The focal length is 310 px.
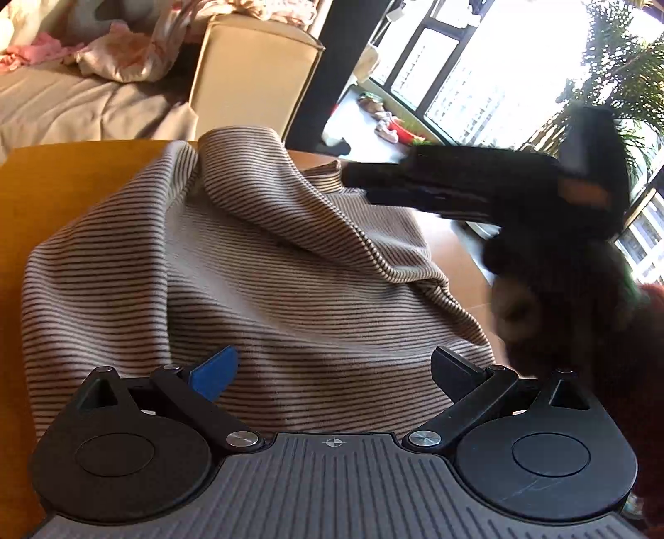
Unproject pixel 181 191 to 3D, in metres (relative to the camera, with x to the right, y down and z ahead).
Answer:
(-0.124, -0.068, 0.228)

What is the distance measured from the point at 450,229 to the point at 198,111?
53.6cm

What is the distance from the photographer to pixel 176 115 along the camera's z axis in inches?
20.07

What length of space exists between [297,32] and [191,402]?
686 millimetres

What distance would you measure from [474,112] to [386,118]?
80.0 cm

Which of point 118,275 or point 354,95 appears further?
point 354,95

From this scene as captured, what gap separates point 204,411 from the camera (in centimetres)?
7.0

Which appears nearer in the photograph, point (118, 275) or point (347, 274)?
point (118, 275)

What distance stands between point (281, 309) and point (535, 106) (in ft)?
8.218

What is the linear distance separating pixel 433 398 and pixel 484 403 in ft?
0.480

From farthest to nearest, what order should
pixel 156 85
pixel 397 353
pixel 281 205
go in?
pixel 156 85 → pixel 281 205 → pixel 397 353

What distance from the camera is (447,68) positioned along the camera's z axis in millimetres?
2280

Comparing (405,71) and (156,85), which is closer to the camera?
(156,85)

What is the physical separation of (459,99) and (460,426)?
116.36 inches

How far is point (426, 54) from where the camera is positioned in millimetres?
2469

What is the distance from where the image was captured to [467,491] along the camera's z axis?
0.043 m

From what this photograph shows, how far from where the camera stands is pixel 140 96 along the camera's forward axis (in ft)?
1.590

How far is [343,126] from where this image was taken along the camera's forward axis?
84.62 inches

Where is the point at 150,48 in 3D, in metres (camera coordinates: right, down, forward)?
(-0.384, -0.478, 0.439)

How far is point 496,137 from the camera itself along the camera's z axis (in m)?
2.072

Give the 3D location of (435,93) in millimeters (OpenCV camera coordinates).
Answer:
(984, -1717, 2467)

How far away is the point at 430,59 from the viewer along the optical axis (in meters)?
2.454

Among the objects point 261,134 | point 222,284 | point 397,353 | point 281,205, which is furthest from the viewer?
point 261,134
